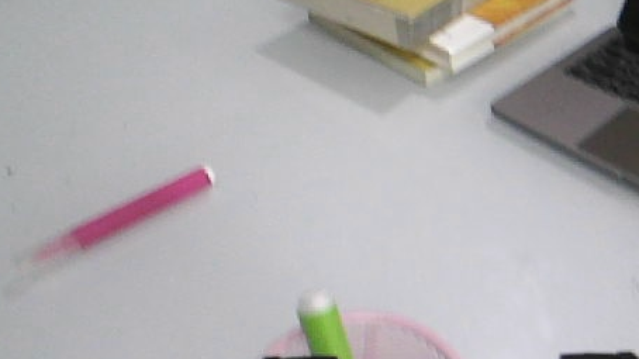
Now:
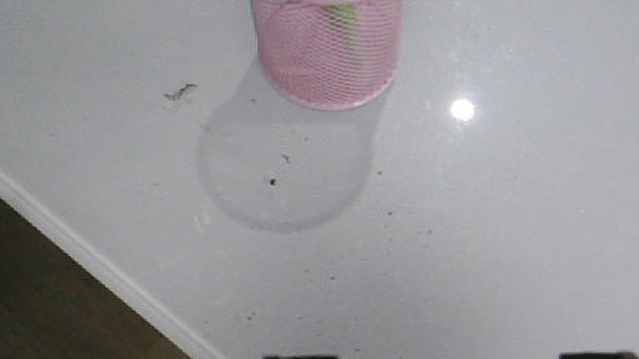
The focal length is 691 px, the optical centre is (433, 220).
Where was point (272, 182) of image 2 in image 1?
out of view
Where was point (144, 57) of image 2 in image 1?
out of view
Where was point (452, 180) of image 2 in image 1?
out of view
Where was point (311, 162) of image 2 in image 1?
out of view
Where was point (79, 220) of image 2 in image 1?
out of view
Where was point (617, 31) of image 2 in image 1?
out of view
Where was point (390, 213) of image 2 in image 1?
out of view
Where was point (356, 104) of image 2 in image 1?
out of view
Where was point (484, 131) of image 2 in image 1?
out of view
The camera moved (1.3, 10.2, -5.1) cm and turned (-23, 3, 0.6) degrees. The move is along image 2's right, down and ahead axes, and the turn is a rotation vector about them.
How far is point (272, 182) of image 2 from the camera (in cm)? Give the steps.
In image 1: out of view, so can't triangulate
Depth ≈ 38.0 cm
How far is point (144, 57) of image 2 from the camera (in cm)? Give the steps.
In image 1: out of view, so can't triangulate
Depth ≈ 39.6 cm
